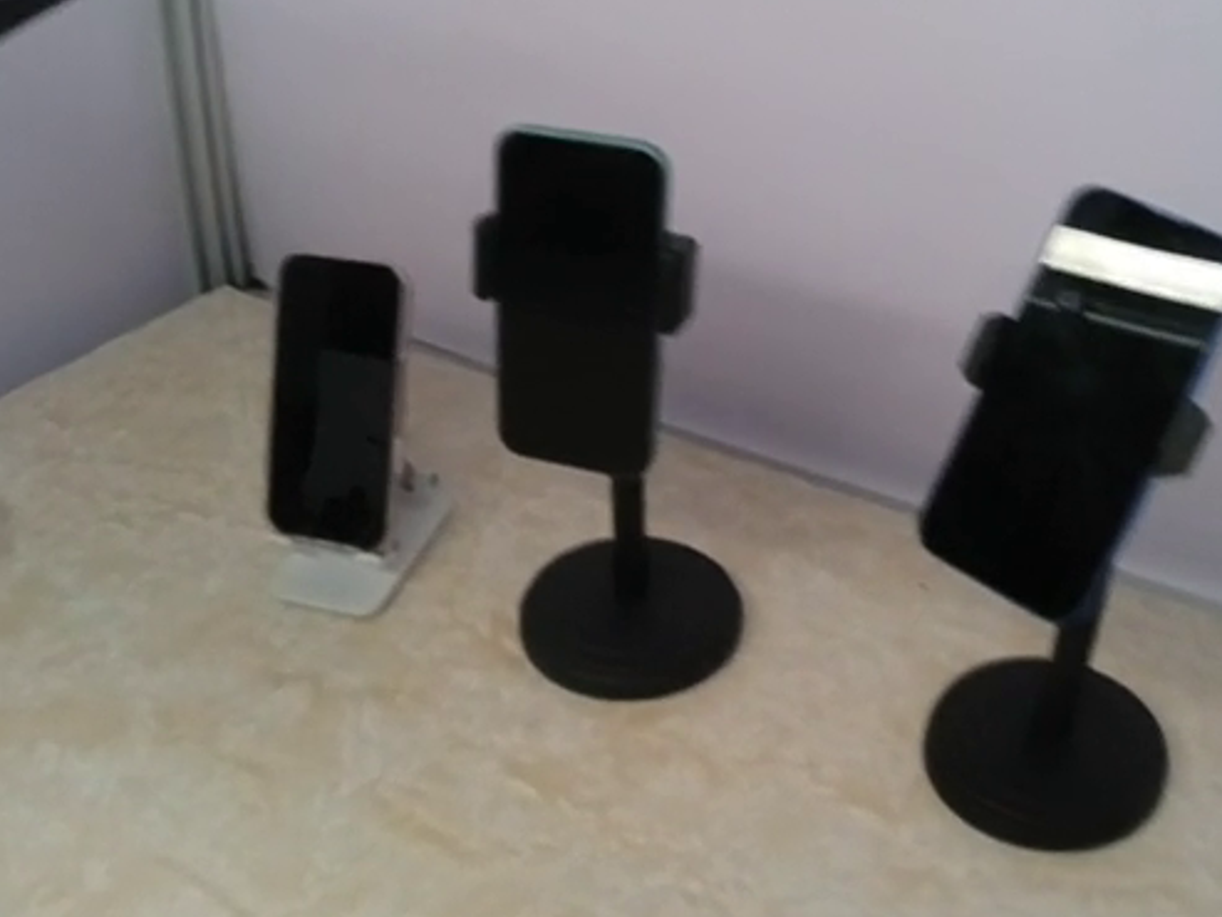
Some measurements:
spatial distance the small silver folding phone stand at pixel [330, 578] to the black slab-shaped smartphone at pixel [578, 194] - 0.295 m.
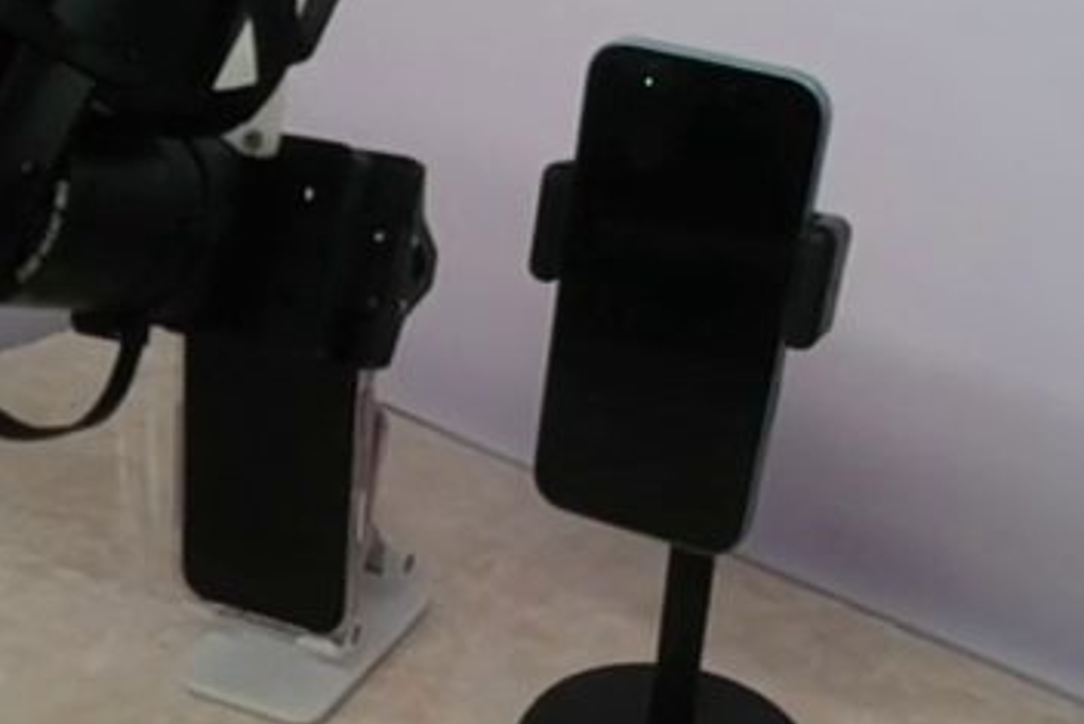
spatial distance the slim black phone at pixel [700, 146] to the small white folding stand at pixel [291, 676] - 0.287 m.
